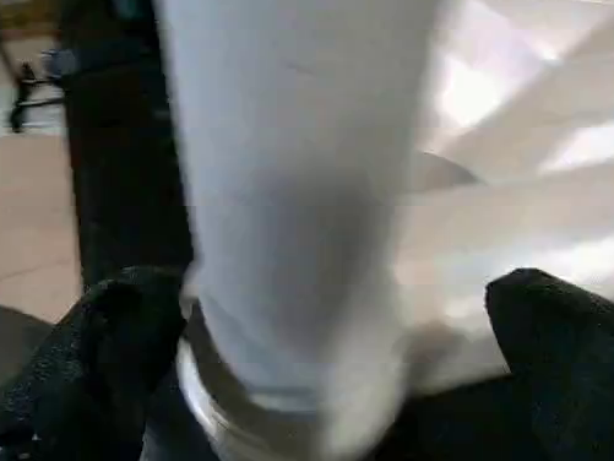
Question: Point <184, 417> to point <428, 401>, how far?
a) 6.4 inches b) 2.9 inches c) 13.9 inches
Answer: b

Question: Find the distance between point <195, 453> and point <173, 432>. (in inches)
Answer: 0.4 inches.

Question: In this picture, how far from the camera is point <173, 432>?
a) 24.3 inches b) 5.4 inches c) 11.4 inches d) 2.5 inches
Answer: b

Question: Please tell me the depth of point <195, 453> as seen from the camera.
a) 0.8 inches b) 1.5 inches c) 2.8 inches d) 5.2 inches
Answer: d

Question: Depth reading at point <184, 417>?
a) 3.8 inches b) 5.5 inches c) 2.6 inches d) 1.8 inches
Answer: b

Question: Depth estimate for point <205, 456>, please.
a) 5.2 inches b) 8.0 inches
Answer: a

